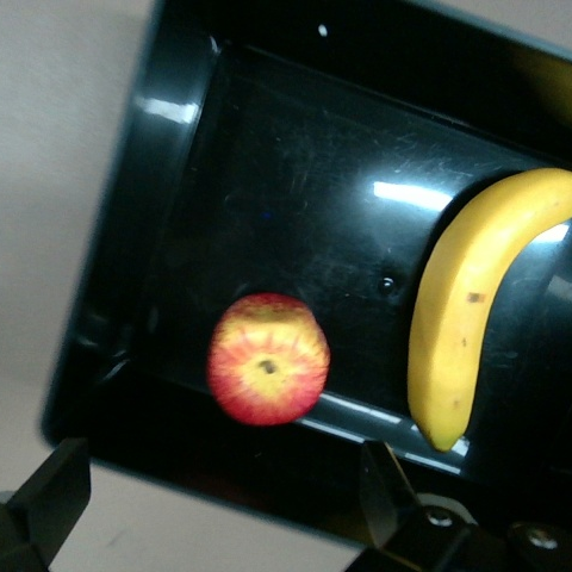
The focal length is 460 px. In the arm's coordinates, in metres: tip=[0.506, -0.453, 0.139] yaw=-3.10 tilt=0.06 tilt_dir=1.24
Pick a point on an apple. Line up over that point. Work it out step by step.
Apple: pixel (267, 360)
Spot straight below the gripper: (238, 384)
Offset right in the picture ≈ 0.016 m
Offset up in the picture ≈ 0.013 m
Picture right, in the arm's axes = (cos(yaw), sin(yaw)) = (cos(-3.10), sin(-3.10)) = (-0.999, -0.042)
Picture up, in the arm's axes = (-sin(yaw), cos(yaw)) = (0.042, -0.999)
Move = offset right * picture right + offset up * picture up = 0.016 * (-0.999, -0.042) + 0.013 * (0.042, -0.999) = (-0.015, -0.014) m
Goal = tip + move = (0.506, -0.453) + (-0.015, -0.014) = (0.491, -0.467) m
Distance to move = sqrt((-0.015)^2 + (-0.014)^2) = 0.021 m
Lined up already (within 0.02 m)? 0.021 >= 0.02, so no
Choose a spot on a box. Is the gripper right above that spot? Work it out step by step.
Box: pixel (262, 179)
Spot straight below the gripper: (238, 384)
Offset right in the picture ≈ 0.015 m
Offset up in the picture ≈ 0.112 m
Picture right, in the arm's axes = (cos(yaw), sin(yaw)) = (cos(-3.10), sin(-3.10)) = (-0.999, -0.042)
Picture up, in the arm's axes = (-sin(yaw), cos(yaw)) = (0.042, -0.999)
Move = offset right * picture right + offset up * picture up = 0.015 * (-0.999, -0.042) + 0.112 * (0.042, -0.999) = (-0.010, -0.113) m
Goal = tip + move = (0.506, -0.453) + (-0.010, -0.113) = (0.496, -0.566) m
Distance to move = sqrt((-0.010)^2 + (-0.113)^2) = 0.113 m
Lined up (within 0.02 m)? 0.113 >= 0.02, so no
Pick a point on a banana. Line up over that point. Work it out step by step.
Banana: pixel (464, 310)
Spot straight below the gripper: (238, 384)
Offset right in the picture ≈ 0.128 m
Offset up in the picture ≈ 0.033 m
Picture right, in the arm's axes = (cos(yaw), sin(yaw)) = (cos(-3.10), sin(-3.10)) = (-0.999, -0.042)
Picture up, in the arm's axes = (-sin(yaw), cos(yaw)) = (0.042, -0.999)
Move = offset right * picture right + offset up * picture up = 0.128 * (-0.999, -0.042) + 0.033 * (0.042, -0.999) = (-0.126, -0.038) m
Goal = tip + move = (0.506, -0.453) + (-0.126, -0.038) = (0.380, -0.491) m
Distance to move = sqrt((-0.126)^2 + (-0.038)^2) = 0.132 m
Lined up already (within 0.02 m)? 0.132 >= 0.02, so no
